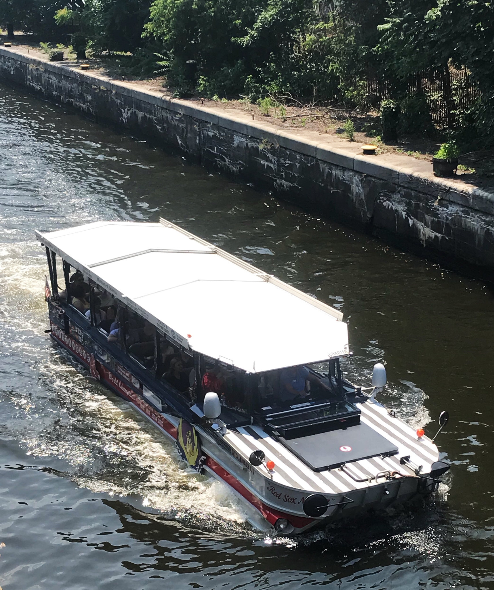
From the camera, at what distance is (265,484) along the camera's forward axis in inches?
366

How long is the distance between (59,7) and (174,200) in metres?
25.0

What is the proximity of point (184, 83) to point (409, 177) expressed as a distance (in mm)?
13371

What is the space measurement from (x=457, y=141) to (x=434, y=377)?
9448 mm

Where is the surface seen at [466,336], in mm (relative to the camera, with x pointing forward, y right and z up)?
(14649, 3875, -738)

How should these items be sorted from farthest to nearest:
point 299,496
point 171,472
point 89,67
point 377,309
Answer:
point 89,67 → point 377,309 → point 171,472 → point 299,496

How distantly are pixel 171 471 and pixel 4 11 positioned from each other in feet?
132

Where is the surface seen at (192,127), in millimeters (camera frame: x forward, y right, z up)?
(27205, -1764, 5485)

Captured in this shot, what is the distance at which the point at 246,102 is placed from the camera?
27.7m

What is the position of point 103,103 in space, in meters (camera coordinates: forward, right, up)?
(32.55, -5.60, 7.47)

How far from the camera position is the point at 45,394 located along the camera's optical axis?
13.1 metres

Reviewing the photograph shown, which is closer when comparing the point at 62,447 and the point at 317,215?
the point at 62,447

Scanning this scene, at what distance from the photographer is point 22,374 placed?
45.1 ft

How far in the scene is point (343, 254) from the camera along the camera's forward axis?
18.8 meters

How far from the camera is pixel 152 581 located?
29.7ft

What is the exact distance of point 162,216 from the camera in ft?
71.0

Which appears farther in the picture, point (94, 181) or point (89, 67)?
point (89, 67)

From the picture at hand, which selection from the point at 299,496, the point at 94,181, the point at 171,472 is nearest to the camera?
the point at 299,496

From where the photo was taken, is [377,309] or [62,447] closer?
[62,447]

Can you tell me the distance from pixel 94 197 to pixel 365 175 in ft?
25.5

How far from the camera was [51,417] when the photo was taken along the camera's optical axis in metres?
12.5

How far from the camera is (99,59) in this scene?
3811 centimetres

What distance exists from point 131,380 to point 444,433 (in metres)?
4.53
